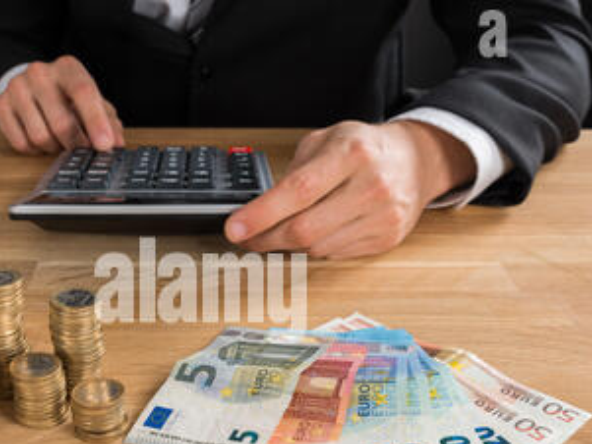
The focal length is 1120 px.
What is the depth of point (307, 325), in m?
0.52
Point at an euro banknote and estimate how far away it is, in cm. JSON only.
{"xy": [500, 411], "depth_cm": 45.6}
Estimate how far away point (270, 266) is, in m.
0.59
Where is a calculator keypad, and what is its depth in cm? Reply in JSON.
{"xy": [158, 171], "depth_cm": 65.0}
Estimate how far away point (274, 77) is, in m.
0.89
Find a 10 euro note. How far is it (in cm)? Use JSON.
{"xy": [288, 439], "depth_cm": 44.6}
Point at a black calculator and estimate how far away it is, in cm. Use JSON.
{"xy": [146, 187], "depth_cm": 62.2}
